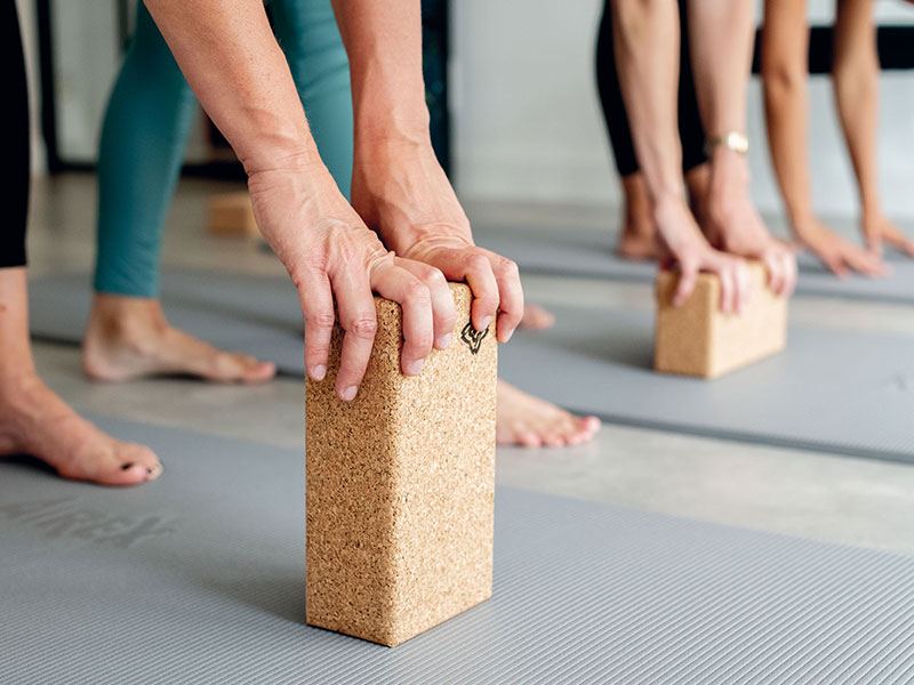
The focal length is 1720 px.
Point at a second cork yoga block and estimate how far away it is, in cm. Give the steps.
Location: (401, 486)
Opposite edges: (377, 641), (453, 284)
Size in pixels = √((453 - 377)² + (641 - 284)²) = 365 px
True size ≈ 23.5 cm
Depth = focal length · true size / size in pixels = 1720 · 23.5 / 365 = 110.7 cm
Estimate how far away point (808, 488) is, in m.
1.41
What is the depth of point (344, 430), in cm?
109.8
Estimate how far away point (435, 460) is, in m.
1.11
